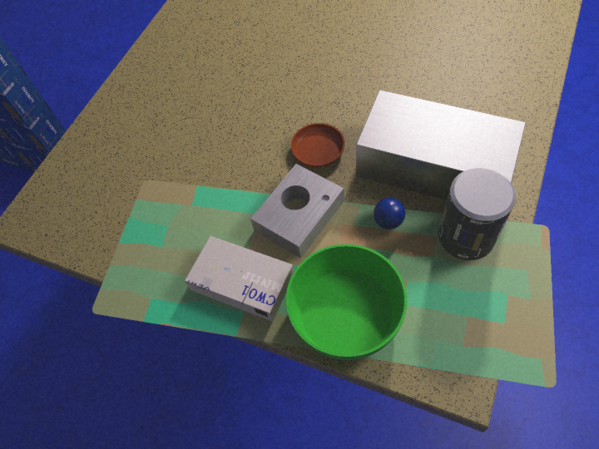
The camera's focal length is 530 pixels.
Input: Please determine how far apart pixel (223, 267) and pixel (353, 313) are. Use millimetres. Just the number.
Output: 177
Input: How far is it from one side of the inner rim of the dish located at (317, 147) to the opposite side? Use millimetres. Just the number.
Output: 76
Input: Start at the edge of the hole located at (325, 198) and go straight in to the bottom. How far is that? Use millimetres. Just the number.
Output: 4
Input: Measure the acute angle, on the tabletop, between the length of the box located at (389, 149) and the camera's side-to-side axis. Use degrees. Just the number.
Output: 22
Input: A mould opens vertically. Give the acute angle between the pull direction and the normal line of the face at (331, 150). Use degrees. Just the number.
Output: 0
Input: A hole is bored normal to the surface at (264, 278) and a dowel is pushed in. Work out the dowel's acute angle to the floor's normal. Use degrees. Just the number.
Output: 0
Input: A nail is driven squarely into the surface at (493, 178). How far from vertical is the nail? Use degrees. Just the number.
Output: 0
